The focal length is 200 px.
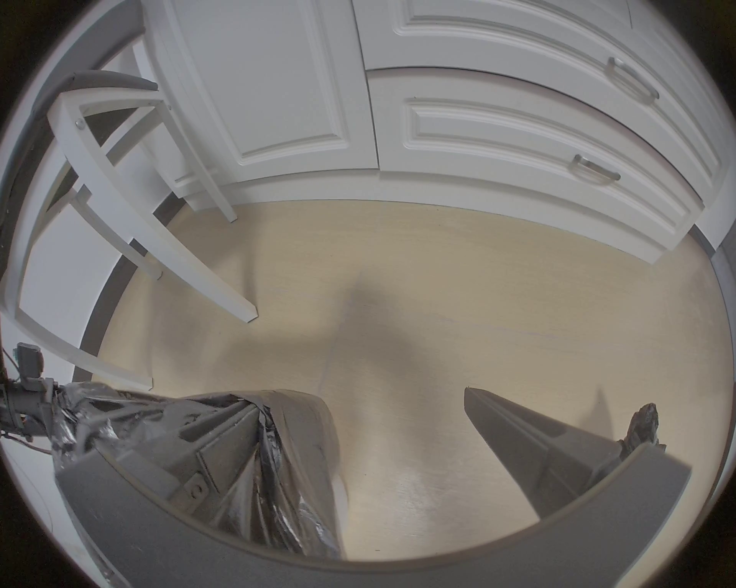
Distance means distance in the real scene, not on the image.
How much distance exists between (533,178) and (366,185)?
0.331 meters

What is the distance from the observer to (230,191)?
490mm

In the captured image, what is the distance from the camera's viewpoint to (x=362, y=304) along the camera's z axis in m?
0.308

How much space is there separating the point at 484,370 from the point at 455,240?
0.231m

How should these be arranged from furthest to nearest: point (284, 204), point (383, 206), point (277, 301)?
point (284, 204) > point (383, 206) > point (277, 301)

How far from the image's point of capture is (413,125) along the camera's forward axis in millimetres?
257

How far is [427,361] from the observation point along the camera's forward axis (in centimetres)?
25.2

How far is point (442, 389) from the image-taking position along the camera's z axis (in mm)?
231

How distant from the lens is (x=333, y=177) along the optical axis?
15.66 inches

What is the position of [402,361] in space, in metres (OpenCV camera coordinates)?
(0.047, 0.089, 0.258)

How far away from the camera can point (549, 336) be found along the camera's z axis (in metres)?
0.233

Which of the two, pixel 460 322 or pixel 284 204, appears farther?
pixel 284 204

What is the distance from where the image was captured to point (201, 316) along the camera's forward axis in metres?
0.347

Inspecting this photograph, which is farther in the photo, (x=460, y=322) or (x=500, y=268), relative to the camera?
(x=500, y=268)

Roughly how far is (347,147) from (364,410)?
43.5cm

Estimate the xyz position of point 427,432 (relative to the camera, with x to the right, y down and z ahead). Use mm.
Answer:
(73, 169, 208)

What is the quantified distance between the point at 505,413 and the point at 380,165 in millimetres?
405

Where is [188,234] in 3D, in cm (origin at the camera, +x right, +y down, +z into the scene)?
(-63.6, -21.3, 53.6)

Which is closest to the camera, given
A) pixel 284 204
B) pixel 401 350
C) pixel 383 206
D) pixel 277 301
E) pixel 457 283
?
pixel 401 350

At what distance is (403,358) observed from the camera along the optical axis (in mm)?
259

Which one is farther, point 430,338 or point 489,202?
point 489,202

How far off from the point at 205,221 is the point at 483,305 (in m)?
0.835

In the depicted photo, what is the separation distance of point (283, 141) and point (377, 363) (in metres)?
0.453
